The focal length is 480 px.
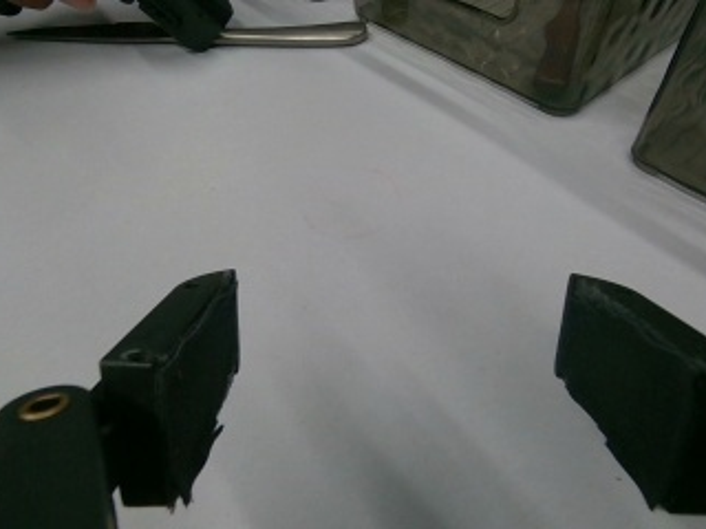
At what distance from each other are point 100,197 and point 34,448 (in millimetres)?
178

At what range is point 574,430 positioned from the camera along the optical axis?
0.426 feet

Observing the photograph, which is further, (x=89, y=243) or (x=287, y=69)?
(x=287, y=69)

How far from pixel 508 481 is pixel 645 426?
2.38 inches

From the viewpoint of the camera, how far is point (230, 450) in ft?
0.44

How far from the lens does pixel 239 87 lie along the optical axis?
251 mm

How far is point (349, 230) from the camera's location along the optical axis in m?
0.18

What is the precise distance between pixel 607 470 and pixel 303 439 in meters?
0.08

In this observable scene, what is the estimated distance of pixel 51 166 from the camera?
0.23m

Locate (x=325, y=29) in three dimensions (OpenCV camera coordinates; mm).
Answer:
(-15, -131, 267)

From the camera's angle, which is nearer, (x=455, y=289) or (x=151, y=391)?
(x=151, y=391)

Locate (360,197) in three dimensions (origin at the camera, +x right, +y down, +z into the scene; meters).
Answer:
(0.003, -0.027, 0.193)

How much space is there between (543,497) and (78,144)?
9.69 inches

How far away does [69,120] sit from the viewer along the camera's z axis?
0.813 feet

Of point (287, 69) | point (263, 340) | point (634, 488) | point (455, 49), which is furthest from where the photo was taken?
point (287, 69)

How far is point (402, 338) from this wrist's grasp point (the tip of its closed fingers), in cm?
4.4

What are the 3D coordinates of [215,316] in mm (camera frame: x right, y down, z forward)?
(-23, 9, 81)

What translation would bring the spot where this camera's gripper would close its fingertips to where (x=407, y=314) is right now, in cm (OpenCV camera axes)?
(0.9, 1.0, 4.5)

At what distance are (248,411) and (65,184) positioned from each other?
14.8 centimetres

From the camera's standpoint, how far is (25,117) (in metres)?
0.25

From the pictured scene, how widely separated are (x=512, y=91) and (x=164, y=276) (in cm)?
17.4

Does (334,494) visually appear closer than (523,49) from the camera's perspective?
Yes

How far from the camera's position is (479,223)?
0.18 metres

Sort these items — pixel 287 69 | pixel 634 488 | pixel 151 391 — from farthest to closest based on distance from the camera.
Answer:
pixel 287 69 > pixel 634 488 > pixel 151 391

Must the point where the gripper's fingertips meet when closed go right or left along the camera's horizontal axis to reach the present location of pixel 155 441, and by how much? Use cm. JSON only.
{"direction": "left", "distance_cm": 3.5}

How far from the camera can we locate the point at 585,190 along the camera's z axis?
7.21 inches

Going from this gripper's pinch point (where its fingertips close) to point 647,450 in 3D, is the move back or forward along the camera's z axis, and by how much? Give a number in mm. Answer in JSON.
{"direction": "back", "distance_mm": 41}
